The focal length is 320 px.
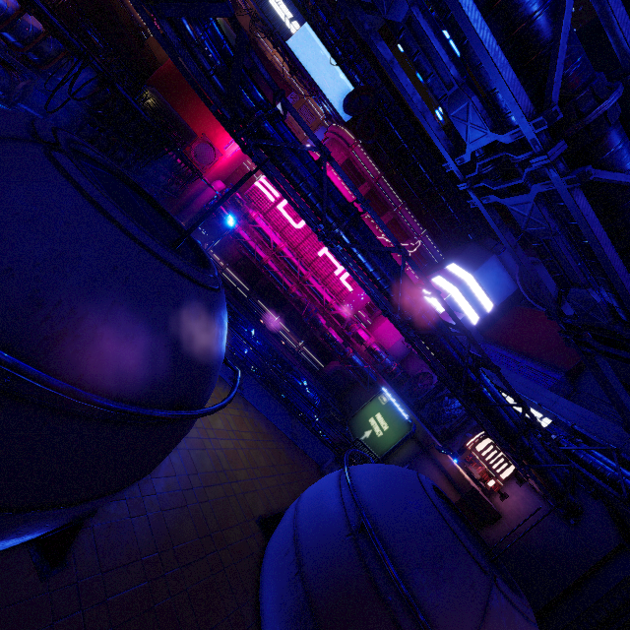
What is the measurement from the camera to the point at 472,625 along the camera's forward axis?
6.43 m

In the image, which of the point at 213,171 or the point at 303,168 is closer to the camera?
the point at 303,168

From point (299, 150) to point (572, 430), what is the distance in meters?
23.1

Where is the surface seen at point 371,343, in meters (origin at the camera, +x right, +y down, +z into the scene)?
(6.56, 3.25, 36.53)

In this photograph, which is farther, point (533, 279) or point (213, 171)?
point (213, 171)

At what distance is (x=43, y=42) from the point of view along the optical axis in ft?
51.3

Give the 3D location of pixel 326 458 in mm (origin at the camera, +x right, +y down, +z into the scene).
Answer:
(733, 9271, 20391)

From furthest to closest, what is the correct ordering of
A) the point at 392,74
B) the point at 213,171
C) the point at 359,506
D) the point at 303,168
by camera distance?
the point at 213,171, the point at 303,168, the point at 359,506, the point at 392,74

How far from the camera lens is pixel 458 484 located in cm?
2019

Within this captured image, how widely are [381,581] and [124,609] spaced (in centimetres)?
504

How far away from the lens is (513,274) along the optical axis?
42.4 meters

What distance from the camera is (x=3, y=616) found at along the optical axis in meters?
4.54

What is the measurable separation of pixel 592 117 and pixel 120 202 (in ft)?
26.3

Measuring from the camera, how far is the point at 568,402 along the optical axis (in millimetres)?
23016

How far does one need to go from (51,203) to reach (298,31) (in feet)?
177

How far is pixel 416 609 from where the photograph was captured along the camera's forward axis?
20.0 feet

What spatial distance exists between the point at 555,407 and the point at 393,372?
1559cm

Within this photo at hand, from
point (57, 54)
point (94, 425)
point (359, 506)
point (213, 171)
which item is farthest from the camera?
point (213, 171)

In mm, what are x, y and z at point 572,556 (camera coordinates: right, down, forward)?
(13586, 12754, 16625)

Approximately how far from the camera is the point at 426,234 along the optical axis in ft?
146

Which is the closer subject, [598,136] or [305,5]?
[598,136]

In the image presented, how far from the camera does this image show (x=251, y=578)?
8.53 m

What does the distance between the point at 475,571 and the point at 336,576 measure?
10.5 ft
